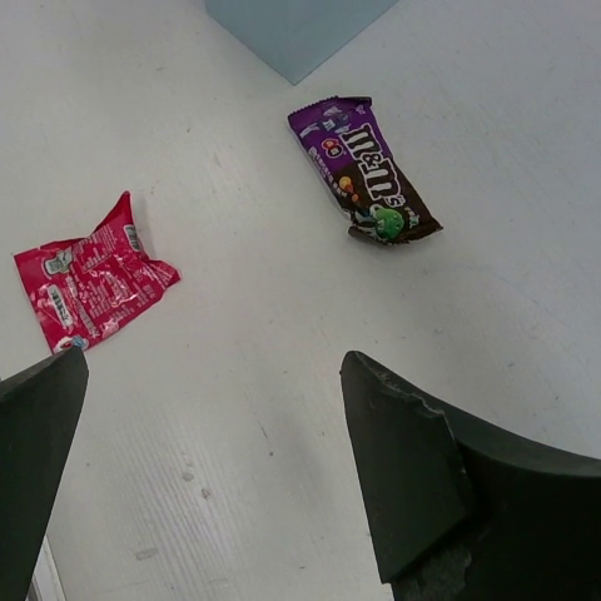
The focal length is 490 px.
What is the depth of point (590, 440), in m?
0.283
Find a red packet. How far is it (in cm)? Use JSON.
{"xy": [89, 284], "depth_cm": 34.4}
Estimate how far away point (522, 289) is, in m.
0.312
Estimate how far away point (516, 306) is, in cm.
31.0
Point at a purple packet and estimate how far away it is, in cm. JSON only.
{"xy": [339, 134], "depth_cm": 34.5}
